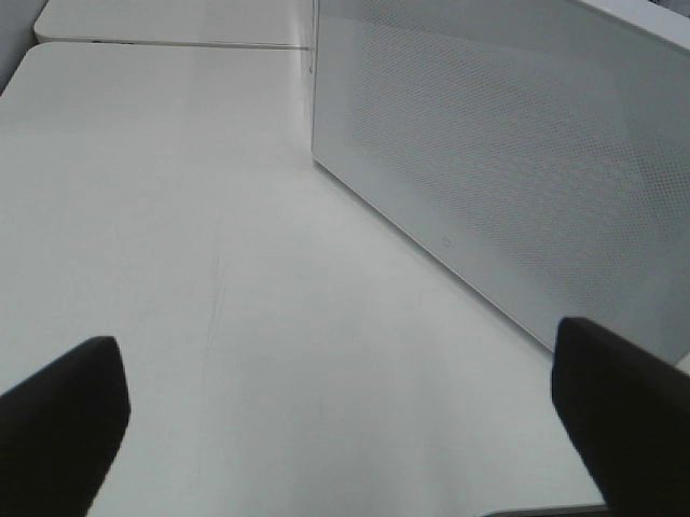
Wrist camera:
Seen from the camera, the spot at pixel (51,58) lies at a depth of 65.7 cm.
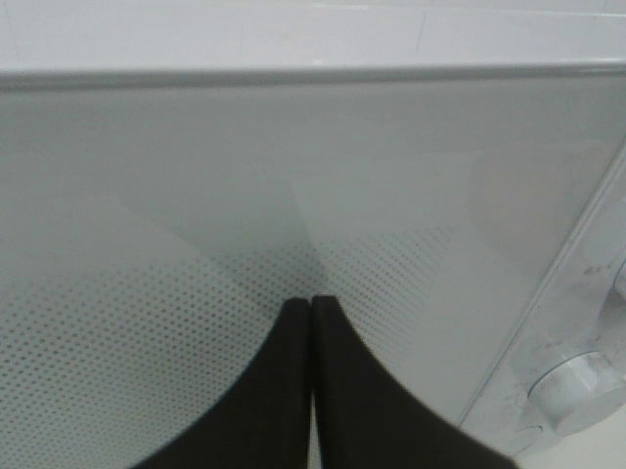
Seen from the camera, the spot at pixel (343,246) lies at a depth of 12.5 cm.
